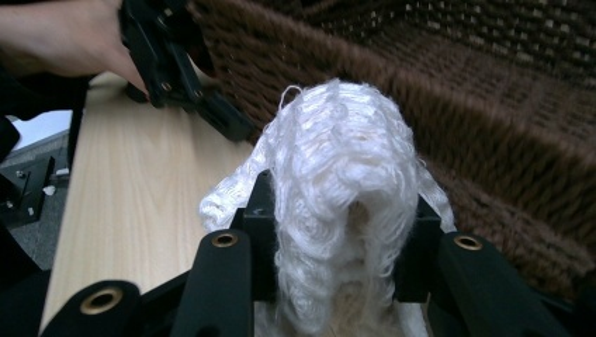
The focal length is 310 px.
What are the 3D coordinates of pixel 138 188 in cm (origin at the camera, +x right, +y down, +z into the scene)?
(-12.2, 1.6, 23.3)

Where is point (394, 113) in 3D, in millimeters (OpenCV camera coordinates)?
(28, -16, 89)

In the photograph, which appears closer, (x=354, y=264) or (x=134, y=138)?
(x=354, y=264)

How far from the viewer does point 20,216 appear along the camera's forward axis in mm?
1023

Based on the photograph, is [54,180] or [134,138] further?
[54,180]

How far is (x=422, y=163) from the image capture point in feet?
0.316

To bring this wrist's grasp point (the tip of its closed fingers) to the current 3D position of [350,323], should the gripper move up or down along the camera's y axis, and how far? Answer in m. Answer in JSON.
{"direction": "down", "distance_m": 0.034}

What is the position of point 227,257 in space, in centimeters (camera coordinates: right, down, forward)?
(-1.4, 1.8, 6.2)

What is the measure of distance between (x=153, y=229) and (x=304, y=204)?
17.7cm

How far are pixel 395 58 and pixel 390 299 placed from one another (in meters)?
0.294

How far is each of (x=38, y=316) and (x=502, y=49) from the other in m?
0.469

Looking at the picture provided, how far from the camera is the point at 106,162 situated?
0.253 metres

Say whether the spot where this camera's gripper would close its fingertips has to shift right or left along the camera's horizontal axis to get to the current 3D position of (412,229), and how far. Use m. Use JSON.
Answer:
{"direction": "right", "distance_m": 0.018}

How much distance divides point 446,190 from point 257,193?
7.4cm

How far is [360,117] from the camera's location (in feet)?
0.249

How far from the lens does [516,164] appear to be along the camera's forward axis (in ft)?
0.291

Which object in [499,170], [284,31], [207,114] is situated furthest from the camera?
[207,114]

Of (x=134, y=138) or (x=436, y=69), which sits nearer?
(x=134, y=138)

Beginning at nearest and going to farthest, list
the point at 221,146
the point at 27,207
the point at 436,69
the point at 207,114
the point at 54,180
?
the point at 207,114
the point at 221,146
the point at 436,69
the point at 27,207
the point at 54,180

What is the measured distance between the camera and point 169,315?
0.063 metres

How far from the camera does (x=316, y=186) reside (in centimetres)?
6.6

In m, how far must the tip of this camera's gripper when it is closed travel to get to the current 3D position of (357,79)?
0.043

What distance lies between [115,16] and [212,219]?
0.208m

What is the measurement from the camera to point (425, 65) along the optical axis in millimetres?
310

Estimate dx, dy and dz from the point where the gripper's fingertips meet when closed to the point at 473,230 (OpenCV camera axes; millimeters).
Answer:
(62, 19, 10)

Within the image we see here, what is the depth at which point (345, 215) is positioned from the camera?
6.6cm

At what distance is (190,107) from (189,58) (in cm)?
3.8
